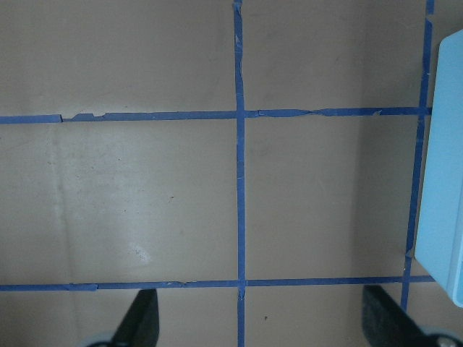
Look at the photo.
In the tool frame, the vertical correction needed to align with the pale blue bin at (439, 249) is 2.5 in down.
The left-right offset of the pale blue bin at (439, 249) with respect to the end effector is 9.6 in right.
